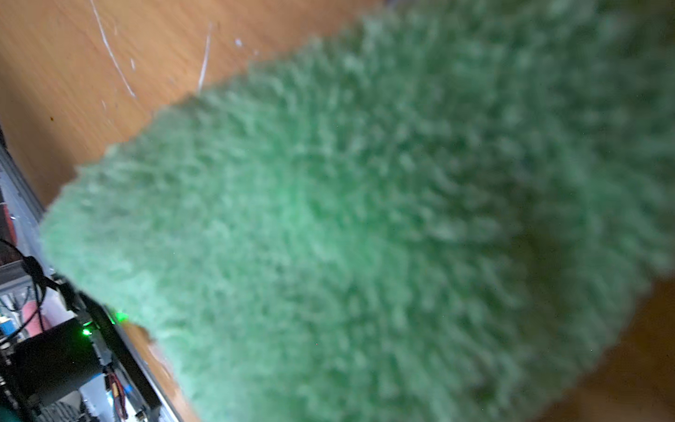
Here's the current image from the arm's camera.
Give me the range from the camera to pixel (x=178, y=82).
Close to 12.2 cm.

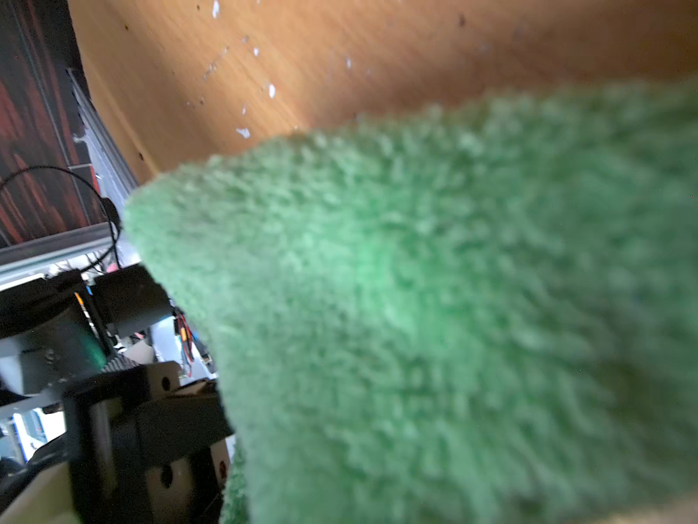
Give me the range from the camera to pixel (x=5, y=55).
Close to 33.5 cm.

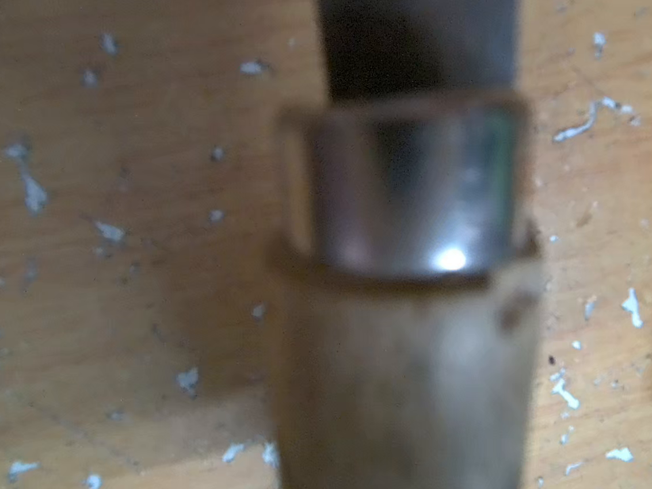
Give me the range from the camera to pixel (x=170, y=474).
Close to 10.8 cm.

